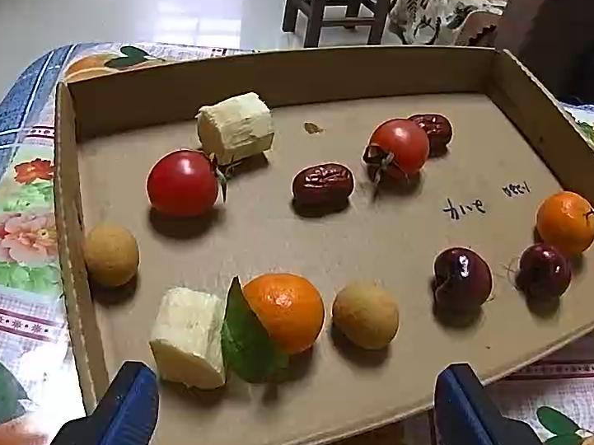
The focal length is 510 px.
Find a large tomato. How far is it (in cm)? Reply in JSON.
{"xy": [181, 182], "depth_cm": 22.1}
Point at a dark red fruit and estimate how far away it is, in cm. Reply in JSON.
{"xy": [460, 287], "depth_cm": 21.6}
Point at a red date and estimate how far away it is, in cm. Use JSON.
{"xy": [323, 186], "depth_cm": 24.4}
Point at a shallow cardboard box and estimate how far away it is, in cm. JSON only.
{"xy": [516, 149], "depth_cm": 31.4}
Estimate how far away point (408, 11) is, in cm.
195.1
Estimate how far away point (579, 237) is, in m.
0.24
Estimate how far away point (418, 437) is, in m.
0.19
